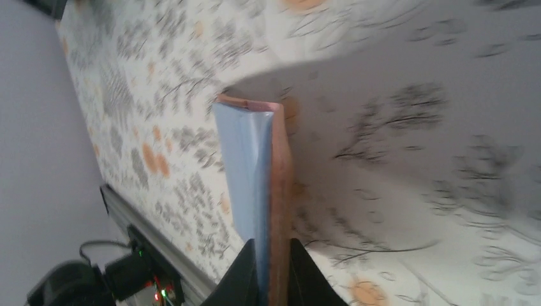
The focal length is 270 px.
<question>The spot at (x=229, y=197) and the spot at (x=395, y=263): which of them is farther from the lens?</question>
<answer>I'd go with the spot at (x=229, y=197).</answer>
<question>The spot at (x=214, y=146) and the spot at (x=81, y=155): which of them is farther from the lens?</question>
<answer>I'd go with the spot at (x=81, y=155).</answer>
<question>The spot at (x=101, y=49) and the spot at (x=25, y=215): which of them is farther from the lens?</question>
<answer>I'd go with the spot at (x=25, y=215).</answer>
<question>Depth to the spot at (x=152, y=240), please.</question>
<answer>Somewhere near 420 mm.</answer>
